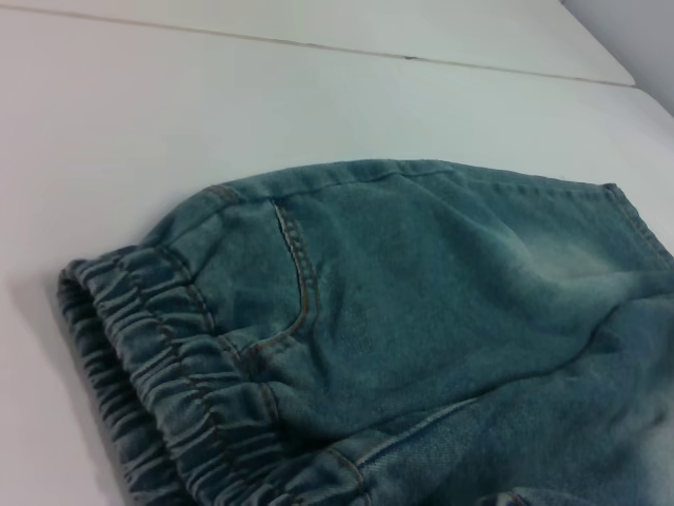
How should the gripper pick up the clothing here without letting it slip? Pinch a thick fold of the fabric firmly and lift it slowly.
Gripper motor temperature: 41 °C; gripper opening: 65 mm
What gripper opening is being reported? The reported gripper opening is 65 mm.
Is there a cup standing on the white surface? No, there is no cup in view.
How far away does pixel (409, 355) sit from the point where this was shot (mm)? 310
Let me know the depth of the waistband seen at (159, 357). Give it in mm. 232
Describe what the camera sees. A piece of blue denim clothing with a gathered elastic waistband lies on a plain white surface. A curved pocket edge with visible stitching can be seen near the waistband. A thin seam line runs across the white surface behind it.
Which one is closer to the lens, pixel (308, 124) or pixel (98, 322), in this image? pixel (98, 322)
